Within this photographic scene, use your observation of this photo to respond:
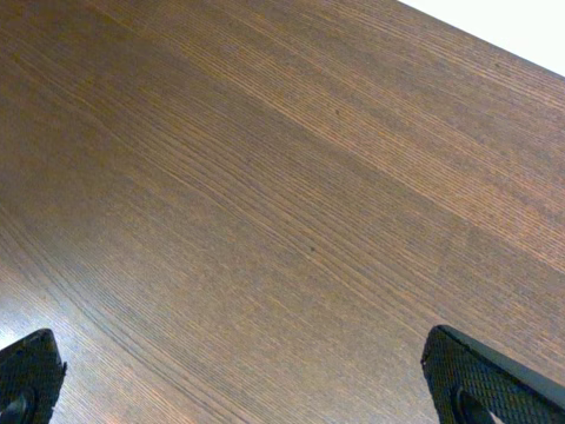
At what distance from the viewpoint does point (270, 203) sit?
0.357 m

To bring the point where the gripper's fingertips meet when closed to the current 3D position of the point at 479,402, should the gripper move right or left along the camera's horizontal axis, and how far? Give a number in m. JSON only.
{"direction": "right", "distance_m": 0.049}

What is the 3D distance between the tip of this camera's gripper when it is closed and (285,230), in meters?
0.259

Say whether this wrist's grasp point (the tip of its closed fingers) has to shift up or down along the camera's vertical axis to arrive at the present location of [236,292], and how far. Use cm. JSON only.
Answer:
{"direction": "down", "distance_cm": 4.0}

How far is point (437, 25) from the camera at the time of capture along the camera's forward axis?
1.201ft

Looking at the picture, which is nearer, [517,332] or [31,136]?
[517,332]

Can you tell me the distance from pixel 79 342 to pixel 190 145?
22.0cm

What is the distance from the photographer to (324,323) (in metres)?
0.340

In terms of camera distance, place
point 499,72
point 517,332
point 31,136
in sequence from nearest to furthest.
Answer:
point 517,332
point 499,72
point 31,136

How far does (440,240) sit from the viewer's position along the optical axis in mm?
342

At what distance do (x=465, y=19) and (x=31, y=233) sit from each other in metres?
0.470

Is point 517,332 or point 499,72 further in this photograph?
point 499,72

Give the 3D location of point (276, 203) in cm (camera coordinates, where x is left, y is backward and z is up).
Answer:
(0.7, -35.6, 0.8)

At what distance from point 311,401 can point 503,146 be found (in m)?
0.276

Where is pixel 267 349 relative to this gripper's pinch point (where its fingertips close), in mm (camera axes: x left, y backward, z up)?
(4, -245, -88)

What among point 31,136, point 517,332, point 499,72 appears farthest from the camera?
point 31,136

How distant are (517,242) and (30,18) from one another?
54.3 cm

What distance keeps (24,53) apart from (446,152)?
45.2cm

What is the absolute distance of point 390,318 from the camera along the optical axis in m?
0.336

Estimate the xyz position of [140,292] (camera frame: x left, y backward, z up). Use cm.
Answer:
(13.6, -35.5, -7.7)

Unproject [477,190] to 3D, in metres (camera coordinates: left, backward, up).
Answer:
(-0.167, -0.345, 0.019)

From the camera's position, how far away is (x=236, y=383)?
13.32 inches

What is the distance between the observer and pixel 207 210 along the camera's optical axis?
36.0 cm

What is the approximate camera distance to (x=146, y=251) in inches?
14.14

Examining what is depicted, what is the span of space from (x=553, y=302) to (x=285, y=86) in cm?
29.4

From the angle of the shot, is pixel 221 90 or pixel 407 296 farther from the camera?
pixel 221 90

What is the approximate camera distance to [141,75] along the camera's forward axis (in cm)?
38.3
